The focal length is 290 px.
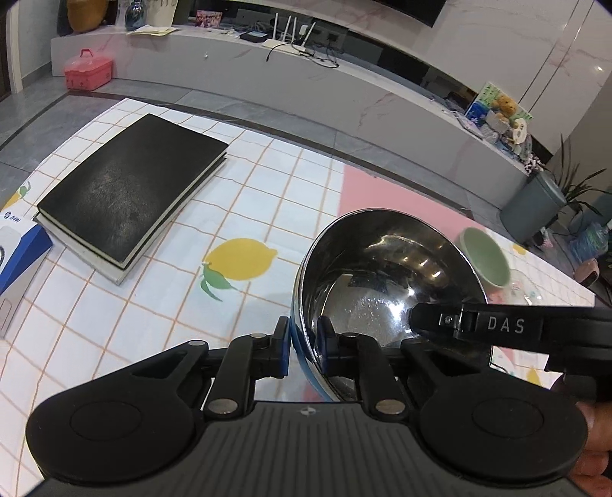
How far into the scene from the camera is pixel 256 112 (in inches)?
48.37

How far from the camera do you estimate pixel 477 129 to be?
49.76 inches

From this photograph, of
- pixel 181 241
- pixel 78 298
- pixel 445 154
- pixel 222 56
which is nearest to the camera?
pixel 78 298

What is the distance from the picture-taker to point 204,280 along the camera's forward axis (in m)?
0.25

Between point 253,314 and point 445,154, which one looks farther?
point 445,154

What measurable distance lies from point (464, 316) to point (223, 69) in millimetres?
1455

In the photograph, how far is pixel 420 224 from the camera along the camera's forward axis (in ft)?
0.59

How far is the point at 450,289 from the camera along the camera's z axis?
6.96 inches

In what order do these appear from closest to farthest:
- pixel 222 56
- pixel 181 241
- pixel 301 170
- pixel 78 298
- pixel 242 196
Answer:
pixel 78 298, pixel 181 241, pixel 242 196, pixel 301 170, pixel 222 56

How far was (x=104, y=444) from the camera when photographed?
0.124 feet

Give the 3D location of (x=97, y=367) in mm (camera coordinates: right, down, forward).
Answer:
(-173, 92, 174)

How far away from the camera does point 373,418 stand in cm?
5.6

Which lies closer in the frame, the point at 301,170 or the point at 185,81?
the point at 301,170

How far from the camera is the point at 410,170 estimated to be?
1.32m

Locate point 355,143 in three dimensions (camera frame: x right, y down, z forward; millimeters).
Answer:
(236, -549, 1311)

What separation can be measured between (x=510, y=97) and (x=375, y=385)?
5.980 ft

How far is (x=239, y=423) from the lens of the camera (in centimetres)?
5.3

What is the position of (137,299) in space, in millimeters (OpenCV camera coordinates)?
(-151, 39, 221)

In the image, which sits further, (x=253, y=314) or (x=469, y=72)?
(x=469, y=72)

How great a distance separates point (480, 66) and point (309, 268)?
165.6 cm

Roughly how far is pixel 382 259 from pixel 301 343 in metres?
0.09

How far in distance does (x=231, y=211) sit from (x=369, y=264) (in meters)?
0.18

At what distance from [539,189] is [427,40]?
97.7cm
